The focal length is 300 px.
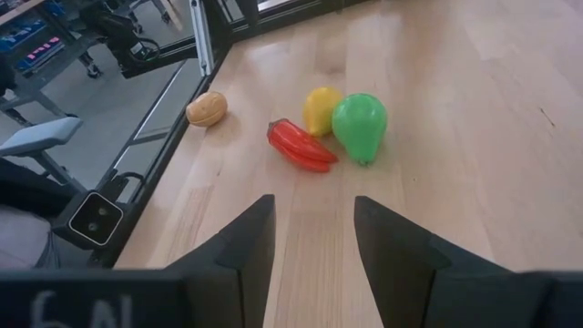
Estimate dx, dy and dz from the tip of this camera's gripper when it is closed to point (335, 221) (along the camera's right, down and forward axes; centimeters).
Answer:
(2.6, 2.9, 13.0)

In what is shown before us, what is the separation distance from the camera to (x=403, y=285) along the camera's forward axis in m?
0.07

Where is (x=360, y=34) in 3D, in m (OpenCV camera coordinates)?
(0.102, -0.189, 0.432)

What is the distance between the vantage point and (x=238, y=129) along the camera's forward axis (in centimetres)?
38.1

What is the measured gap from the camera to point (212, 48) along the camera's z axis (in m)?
0.57

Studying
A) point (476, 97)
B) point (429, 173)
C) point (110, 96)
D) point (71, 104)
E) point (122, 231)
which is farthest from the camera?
point (71, 104)

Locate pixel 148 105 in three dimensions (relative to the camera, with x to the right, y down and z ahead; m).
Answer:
(-1.377, -0.557, 2.842)

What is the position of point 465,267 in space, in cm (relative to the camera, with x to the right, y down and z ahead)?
(3.5, 2.1, 5.9)

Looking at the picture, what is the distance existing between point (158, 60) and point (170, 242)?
516 millimetres

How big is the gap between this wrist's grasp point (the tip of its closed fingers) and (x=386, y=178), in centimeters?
15.7

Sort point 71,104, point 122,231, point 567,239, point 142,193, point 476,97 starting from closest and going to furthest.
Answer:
point 567,239
point 476,97
point 122,231
point 142,193
point 71,104

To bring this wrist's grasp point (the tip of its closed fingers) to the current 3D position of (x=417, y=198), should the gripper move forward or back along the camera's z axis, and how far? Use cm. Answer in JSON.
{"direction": "forward", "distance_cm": 11.8}

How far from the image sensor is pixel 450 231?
0.20 metres

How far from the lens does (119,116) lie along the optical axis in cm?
289.8

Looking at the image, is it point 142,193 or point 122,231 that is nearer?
point 122,231

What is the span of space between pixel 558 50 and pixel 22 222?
2.409ft

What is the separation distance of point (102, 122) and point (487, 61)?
11.140 ft

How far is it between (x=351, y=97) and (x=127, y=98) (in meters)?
3.50

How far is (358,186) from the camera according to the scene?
254mm

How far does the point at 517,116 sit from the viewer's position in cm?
24.2

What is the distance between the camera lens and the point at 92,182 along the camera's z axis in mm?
2146

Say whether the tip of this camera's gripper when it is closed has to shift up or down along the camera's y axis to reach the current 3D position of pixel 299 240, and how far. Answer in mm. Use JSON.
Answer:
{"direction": "down", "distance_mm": 45}

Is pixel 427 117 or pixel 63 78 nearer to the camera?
pixel 427 117

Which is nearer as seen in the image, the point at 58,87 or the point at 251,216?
the point at 251,216

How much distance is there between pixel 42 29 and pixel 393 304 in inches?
189.08

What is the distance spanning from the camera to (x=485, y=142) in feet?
0.78

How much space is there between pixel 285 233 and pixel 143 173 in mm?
237
